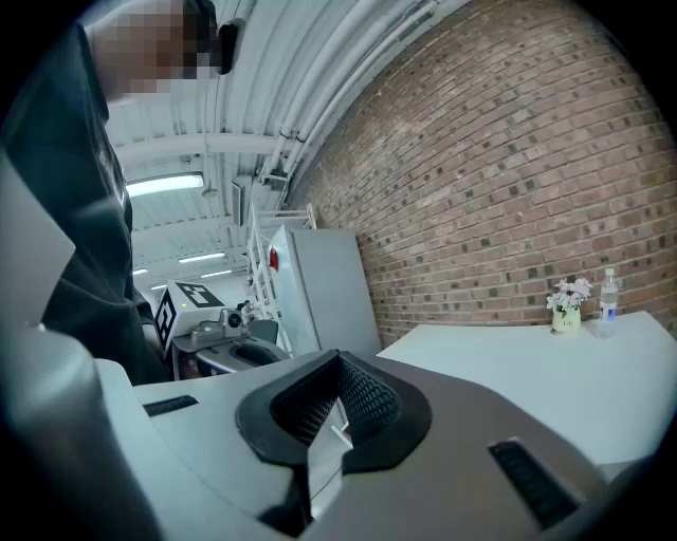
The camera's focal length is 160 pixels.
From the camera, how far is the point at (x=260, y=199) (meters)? 2.055 m
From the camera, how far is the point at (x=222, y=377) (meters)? 0.061 m
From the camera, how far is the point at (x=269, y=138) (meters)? 1.360 m
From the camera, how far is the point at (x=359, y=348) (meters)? 1.045 m
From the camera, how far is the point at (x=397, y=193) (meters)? 0.894 m
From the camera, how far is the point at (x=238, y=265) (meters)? 4.093 m
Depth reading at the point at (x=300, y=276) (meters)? 0.870 m
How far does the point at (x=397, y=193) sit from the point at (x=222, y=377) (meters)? 1.064 m
